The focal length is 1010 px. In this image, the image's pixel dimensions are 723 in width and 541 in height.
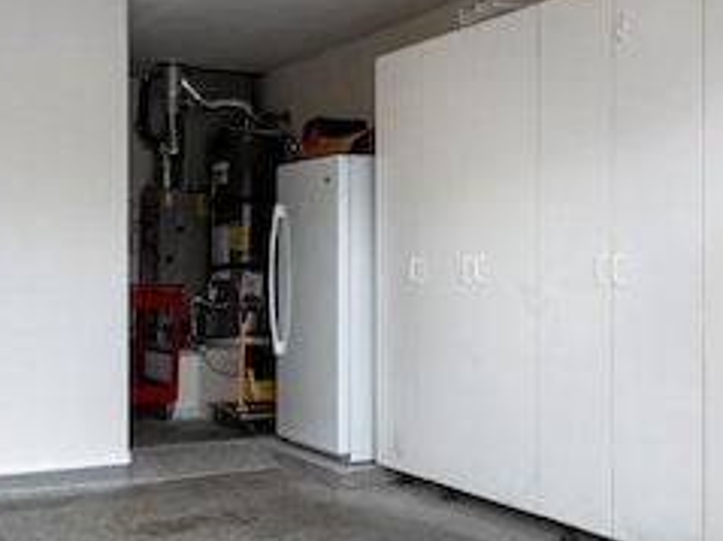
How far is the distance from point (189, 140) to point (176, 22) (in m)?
1.94

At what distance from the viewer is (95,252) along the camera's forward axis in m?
5.87

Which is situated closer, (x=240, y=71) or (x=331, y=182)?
(x=331, y=182)

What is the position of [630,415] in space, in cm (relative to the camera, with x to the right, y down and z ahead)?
(107, 58, 402)

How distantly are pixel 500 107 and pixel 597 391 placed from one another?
1425 millimetres

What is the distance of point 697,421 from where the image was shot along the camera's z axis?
370 cm

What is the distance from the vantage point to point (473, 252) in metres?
4.99

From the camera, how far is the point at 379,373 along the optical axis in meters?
5.82

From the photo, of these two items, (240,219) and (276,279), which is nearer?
(276,279)

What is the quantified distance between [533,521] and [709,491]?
54.9 inches

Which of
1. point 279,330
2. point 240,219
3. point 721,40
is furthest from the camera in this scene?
point 240,219

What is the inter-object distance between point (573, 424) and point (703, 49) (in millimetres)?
1629

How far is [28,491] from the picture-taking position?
5.53 meters

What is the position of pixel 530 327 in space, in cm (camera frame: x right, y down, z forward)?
(77, 26, 459)

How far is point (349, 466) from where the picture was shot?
19.2ft

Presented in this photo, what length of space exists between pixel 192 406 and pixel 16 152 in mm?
2935

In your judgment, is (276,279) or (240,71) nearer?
(276,279)

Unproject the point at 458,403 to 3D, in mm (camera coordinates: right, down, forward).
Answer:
(489, 676, 5117)

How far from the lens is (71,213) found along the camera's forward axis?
580 cm

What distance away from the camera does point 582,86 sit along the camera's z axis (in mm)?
4254

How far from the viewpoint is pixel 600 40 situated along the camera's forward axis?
13.7ft

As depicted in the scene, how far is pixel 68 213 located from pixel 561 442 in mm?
3090

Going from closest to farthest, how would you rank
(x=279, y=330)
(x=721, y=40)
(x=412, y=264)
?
(x=721, y=40), (x=412, y=264), (x=279, y=330)
